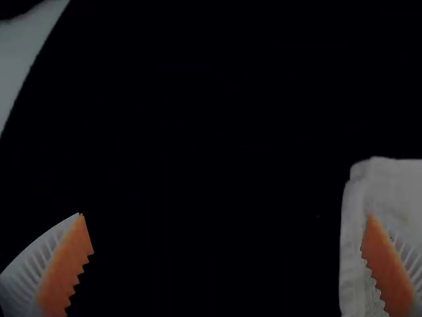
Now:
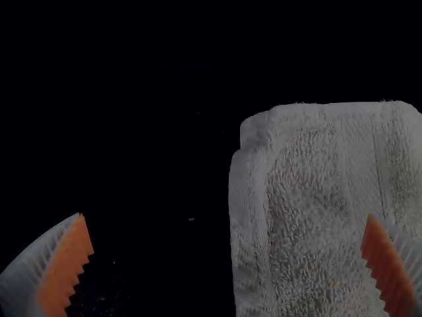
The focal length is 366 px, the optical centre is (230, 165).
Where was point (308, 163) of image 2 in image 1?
[387, 195]
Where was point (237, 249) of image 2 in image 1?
[345, 239]
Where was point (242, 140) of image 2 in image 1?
[352, 179]
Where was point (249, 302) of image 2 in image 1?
[349, 270]
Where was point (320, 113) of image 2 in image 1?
[396, 168]
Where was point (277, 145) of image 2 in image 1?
[371, 183]
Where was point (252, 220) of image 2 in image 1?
[355, 223]
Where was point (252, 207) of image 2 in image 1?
[356, 215]
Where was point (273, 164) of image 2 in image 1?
[368, 193]
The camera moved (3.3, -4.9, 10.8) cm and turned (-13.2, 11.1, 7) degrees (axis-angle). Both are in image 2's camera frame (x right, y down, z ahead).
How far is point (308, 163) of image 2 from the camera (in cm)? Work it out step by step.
In image 1: (387, 195)
Lens distortion: too large to triangulate
Depth ≈ 16.5 cm
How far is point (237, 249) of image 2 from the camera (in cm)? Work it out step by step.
In image 1: (345, 239)
Lens distortion: too large to triangulate
Depth ≈ 15.2 cm
